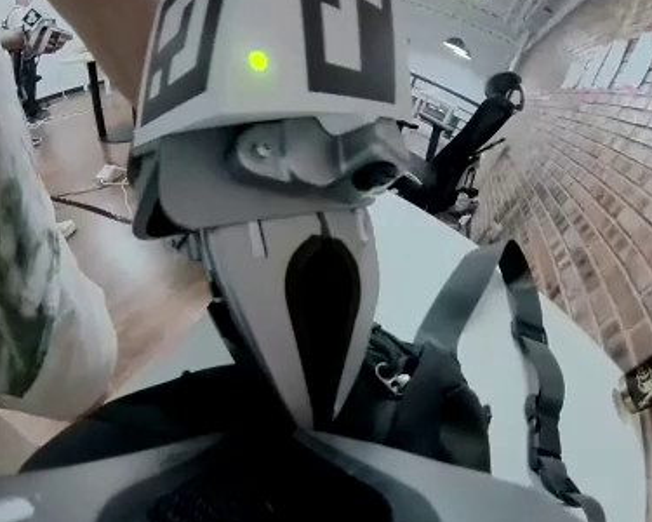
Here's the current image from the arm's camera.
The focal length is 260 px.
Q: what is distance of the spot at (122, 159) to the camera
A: Approximately 163.6 centimeters.
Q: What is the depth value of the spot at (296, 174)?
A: Approximately 10.5 centimeters.
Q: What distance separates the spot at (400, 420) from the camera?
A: Approximately 11.1 centimeters.
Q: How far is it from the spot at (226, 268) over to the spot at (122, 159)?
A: Approximately 230.7 centimeters.
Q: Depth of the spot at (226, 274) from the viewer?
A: Approximately 9.7 centimeters.
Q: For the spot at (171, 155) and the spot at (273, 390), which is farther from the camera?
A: The spot at (273, 390).
